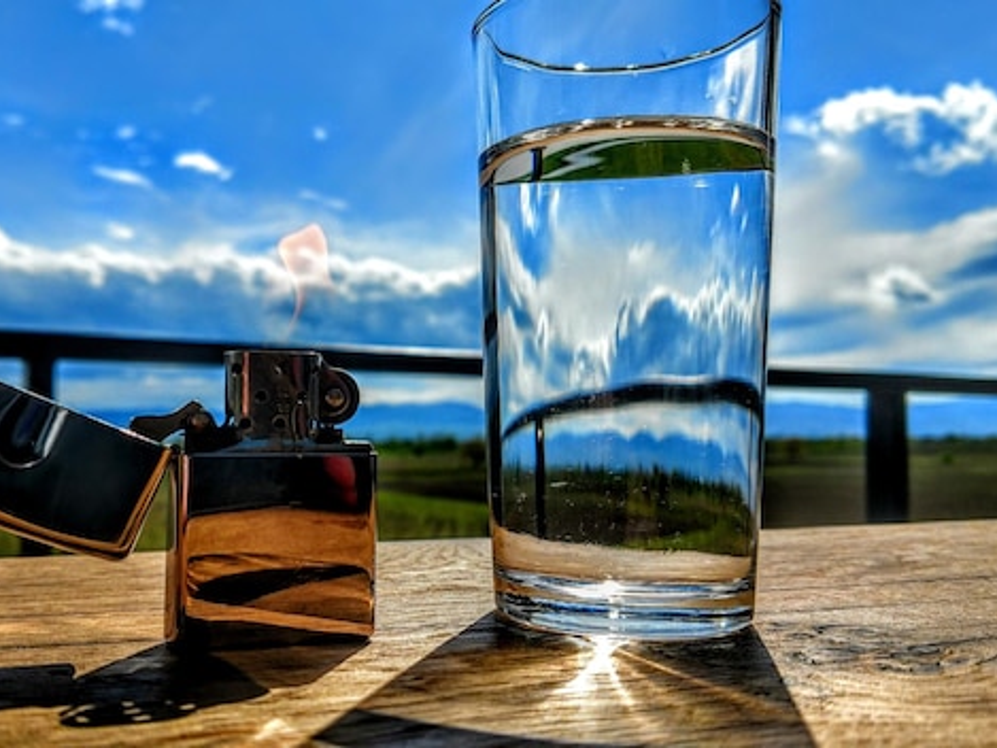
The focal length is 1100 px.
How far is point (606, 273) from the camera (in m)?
0.21
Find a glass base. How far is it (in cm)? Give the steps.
Location: (623, 606)
Edges: (496, 600), (751, 613)
Apparent size = √((751 − 496)² + (613 − 600)²) = 255 px
Real size ≈ 4.7 cm
Depth = focal length × real size ÷ apparent size = 1100 × 4.7 ÷ 255 = 20.3 cm
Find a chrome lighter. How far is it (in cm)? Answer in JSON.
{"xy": [226, 491], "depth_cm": 19.8}
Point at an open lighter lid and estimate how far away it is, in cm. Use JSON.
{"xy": [39, 468], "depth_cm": 18.7}
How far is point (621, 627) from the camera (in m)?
0.20
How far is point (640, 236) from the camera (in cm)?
20.4
